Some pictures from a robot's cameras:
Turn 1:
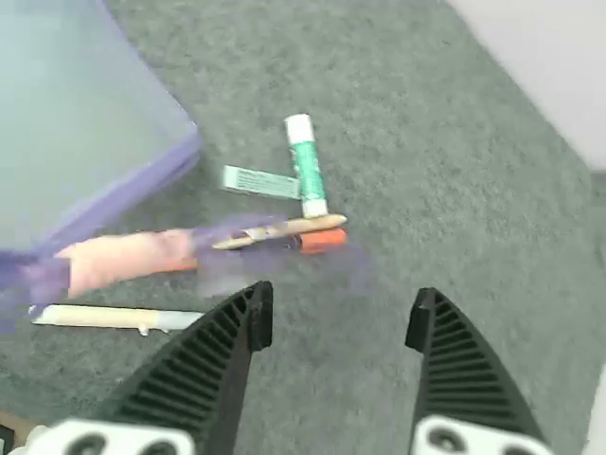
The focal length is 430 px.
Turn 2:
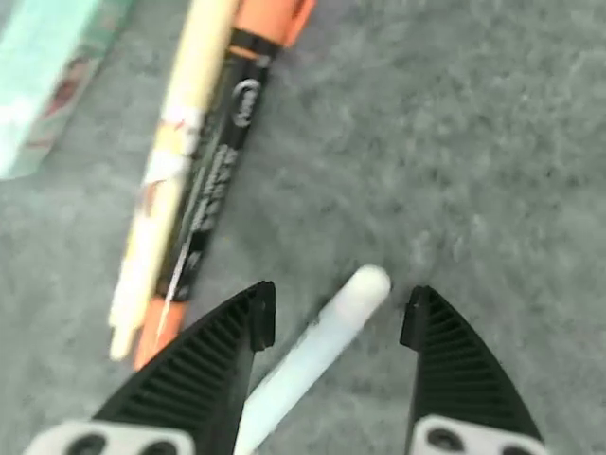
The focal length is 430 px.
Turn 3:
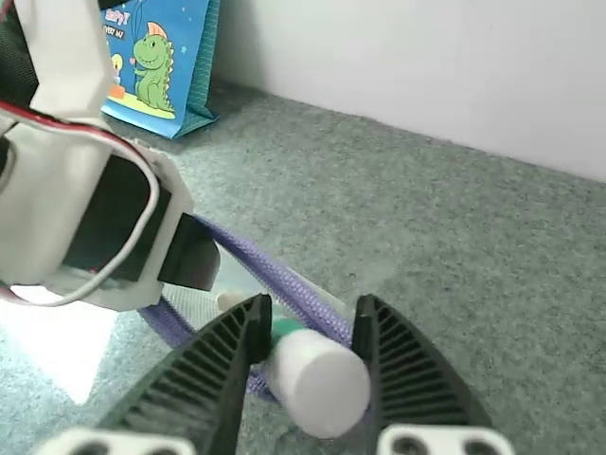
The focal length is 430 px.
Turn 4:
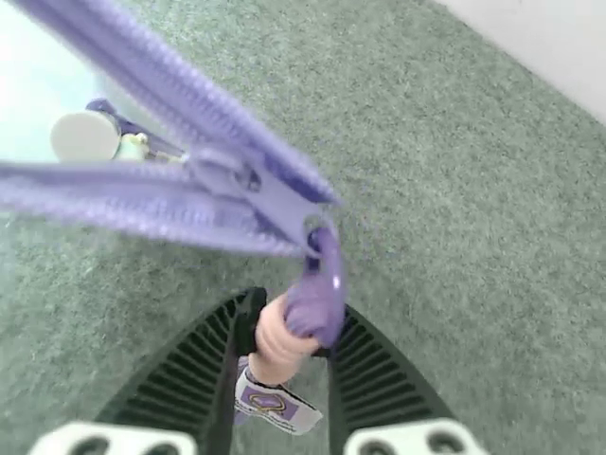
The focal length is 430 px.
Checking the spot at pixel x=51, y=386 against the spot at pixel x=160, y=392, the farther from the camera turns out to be the spot at pixel x=51, y=386.
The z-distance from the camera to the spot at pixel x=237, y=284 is 9.8 inches.
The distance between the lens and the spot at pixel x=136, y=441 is 2.8 inches.
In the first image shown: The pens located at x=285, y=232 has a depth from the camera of 13.1 inches.
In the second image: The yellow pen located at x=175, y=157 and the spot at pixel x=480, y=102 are 3.3 inches apart.
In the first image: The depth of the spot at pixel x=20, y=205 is 10.2 inches.
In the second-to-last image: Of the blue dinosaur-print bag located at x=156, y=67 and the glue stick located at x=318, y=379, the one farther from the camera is the blue dinosaur-print bag.
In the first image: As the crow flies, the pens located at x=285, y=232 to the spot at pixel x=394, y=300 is 4.5 inches.
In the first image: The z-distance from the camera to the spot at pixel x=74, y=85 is 11.1 inches.
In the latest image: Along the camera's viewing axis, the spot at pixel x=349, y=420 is 3.2 inches out.
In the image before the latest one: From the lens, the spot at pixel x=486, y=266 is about 13.8 inches away.
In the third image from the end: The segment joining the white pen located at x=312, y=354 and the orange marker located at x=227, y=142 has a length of 2.6 inches.
